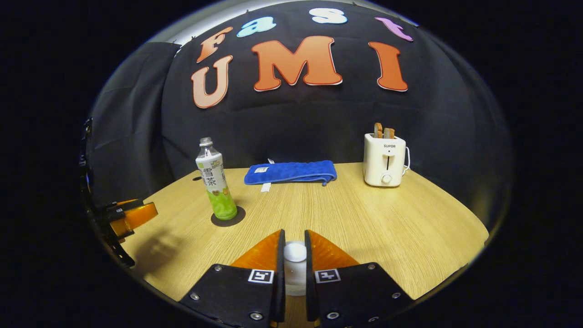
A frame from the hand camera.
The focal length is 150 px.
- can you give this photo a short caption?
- a robot gripper faces a wooden table with a few household items in front of a black backdrop with colorful letters.
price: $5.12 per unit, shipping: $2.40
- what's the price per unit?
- the price is $5.12 per unit.
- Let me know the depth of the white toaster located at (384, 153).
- 15.0 in
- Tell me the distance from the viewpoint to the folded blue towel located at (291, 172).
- 22.2 in
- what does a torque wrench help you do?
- it lets you tighten a bolt or nut to a specific torque so it's not too loose or too tight.
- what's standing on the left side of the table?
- it's a clear plastic bottle with a white label and something green in the lower part.
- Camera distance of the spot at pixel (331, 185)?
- 19.4 in
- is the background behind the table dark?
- yes, there's a black cloth hanging behind it.
